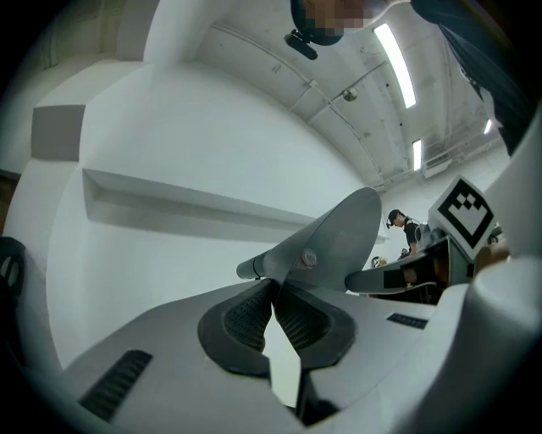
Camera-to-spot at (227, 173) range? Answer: Close to 552 mm.
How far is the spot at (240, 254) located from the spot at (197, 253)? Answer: About 209 mm, straight-line.
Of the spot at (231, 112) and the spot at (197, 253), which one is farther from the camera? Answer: Probably the spot at (231, 112).
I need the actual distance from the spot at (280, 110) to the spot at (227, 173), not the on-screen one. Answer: About 1329 mm.
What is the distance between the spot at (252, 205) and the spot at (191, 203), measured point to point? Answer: Around 291 mm.
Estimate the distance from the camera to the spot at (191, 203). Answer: The camera is 540 mm from the spot at (191, 203).
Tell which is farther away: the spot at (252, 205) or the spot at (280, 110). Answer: The spot at (280, 110) is further.
